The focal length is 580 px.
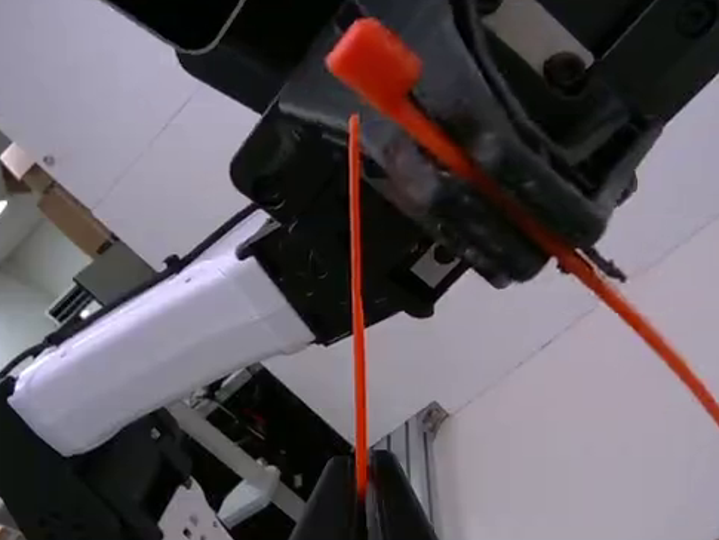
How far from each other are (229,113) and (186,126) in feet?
0.20

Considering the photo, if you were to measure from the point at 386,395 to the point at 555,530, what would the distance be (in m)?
0.35

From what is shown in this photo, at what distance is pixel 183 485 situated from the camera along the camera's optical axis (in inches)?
15.30

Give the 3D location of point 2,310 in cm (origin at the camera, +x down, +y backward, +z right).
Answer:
(37.1, -524.4, -325.0)

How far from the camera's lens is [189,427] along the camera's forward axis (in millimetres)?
1211

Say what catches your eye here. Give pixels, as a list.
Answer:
- strap (713, 407)

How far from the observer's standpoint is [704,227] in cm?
78.7

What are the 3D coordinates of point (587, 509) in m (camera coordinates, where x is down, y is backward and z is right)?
(0.248, -0.597, 0.236)

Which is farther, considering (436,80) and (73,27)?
(73,27)

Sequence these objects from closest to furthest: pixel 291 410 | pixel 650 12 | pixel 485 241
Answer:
pixel 485 241
pixel 650 12
pixel 291 410

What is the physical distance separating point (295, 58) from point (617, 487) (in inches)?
23.40

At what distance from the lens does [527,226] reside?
61 millimetres

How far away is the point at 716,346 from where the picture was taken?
2.055 ft

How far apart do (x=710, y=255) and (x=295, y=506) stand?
951 millimetres

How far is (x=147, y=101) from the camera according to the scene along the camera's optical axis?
0.77 meters

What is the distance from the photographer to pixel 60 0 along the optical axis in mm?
725

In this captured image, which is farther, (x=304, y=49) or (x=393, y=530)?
(x=304, y=49)

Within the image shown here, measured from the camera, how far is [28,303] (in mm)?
5425
